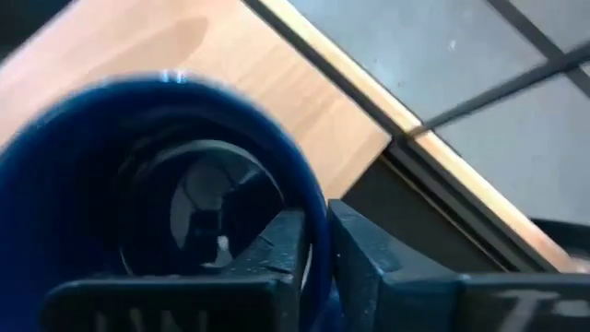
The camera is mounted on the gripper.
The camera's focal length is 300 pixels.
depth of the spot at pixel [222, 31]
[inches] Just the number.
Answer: 7
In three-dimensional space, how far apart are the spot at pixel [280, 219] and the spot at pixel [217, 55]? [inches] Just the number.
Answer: 5
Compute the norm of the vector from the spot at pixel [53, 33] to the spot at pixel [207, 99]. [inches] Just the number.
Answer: 6
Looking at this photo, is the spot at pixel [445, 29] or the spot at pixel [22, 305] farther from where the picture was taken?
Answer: spot at pixel [445, 29]
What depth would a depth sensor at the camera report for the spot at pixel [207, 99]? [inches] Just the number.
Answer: 3
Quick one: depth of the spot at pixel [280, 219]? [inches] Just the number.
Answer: 3
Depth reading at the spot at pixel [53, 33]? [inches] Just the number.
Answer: 7
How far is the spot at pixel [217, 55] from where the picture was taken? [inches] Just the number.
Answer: 7
